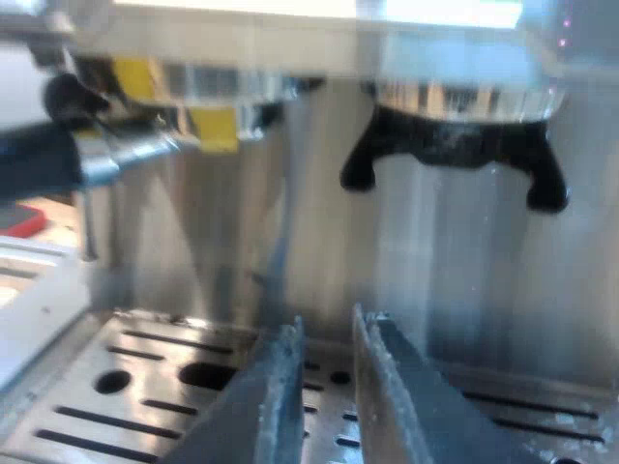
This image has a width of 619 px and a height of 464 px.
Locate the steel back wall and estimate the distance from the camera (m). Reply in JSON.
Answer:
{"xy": [319, 250], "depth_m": 0.320}

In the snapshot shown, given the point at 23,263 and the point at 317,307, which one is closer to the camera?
the point at 317,307

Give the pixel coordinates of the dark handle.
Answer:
[34,159]

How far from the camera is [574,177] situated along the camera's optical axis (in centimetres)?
28.2

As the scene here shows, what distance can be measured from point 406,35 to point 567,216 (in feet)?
0.559

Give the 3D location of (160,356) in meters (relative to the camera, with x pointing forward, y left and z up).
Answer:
(0.327, 0.087, -0.063)

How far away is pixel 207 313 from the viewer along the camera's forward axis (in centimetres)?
35.0

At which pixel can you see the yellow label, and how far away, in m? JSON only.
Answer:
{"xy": [216, 128], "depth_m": 0.235}

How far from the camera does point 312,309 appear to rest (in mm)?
335

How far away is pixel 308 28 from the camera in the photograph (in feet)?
0.528

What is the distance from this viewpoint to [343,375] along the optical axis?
31.9 centimetres

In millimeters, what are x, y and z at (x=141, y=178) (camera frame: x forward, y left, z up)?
(316, 94, 34)

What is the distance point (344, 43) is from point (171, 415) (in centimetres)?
20.2

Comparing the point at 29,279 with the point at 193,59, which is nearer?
the point at 193,59

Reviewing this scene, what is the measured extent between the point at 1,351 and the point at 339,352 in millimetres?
189

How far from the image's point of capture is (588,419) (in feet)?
0.975

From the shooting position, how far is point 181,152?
0.305 metres

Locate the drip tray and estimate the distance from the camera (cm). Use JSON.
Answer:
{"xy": [127, 382], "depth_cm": 30.8}

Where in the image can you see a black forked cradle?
(455, 145)

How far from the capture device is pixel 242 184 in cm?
30.9

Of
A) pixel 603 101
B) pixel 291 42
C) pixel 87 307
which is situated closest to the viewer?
pixel 291 42

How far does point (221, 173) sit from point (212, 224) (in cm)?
3.1
